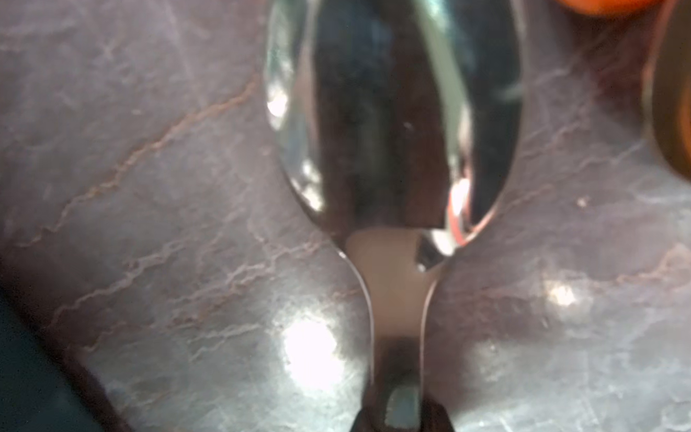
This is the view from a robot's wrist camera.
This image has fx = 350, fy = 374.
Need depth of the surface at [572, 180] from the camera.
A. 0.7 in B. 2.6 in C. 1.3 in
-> B. 2.6 in
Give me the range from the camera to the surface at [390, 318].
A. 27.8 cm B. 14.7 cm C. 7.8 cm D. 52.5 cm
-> C. 7.8 cm
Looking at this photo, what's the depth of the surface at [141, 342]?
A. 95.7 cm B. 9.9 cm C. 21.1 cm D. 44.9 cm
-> B. 9.9 cm
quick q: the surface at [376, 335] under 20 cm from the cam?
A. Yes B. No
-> A. Yes
